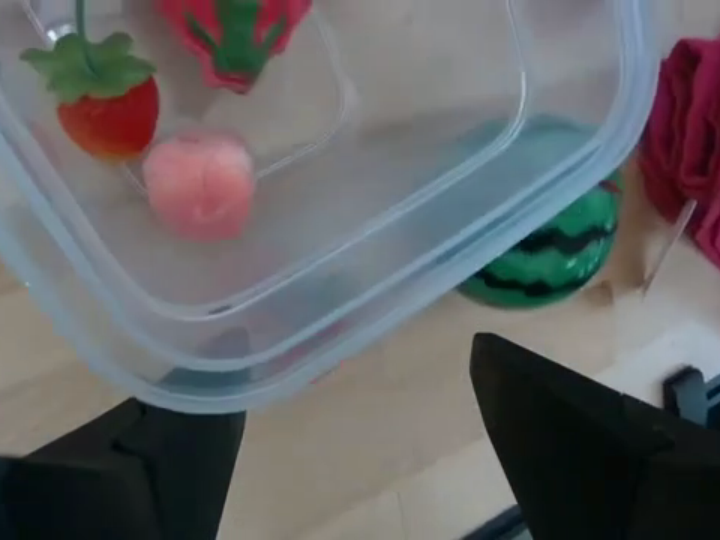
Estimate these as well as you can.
If you guide a person sharing the camera's view toward the red strawberry @ (101,83) by clock directions, with 12 straight ahead, is it closer to 9 o'clock or 3 o'clock?
1. 9 o'clock
2. 3 o'clock
Answer:
1
After mirroring the image left-to-right, would the tupperware sit to the right or left of the red strawberry @ (101,83)?
1. right
2. left
Answer:
2
If the camera's view of one object were obstructed by the other after lining them up, which would be getting obstructed, the red strawberry @ (101,83) or the tupperware?
1. the tupperware
2. the red strawberry
Answer:
1
